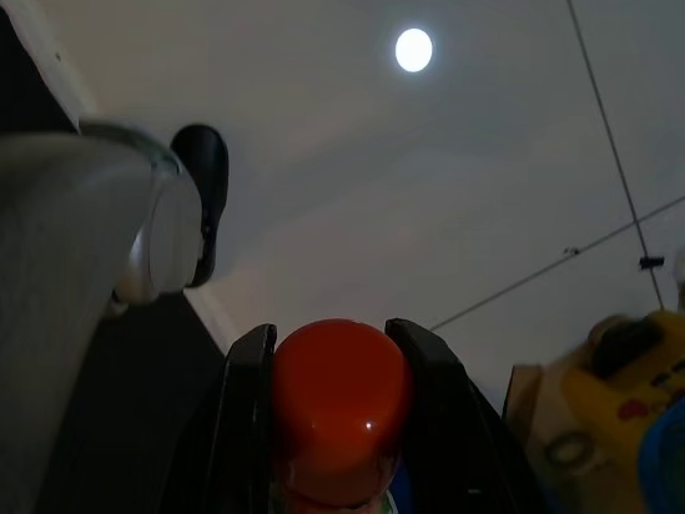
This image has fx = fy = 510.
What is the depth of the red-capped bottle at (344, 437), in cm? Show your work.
Actual span ≈ 2.0 cm
Edges: (276, 436), (400, 439)
Span in pixels = sqrt((400 - 276)^2 + (439 - 436)^2) = 124 px
Depth = focal length * actual span / span in pixels = 510 * 2.0 / 124 = 8.2 cm
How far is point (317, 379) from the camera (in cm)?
8.2
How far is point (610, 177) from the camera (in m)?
0.653
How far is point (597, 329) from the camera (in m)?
0.696
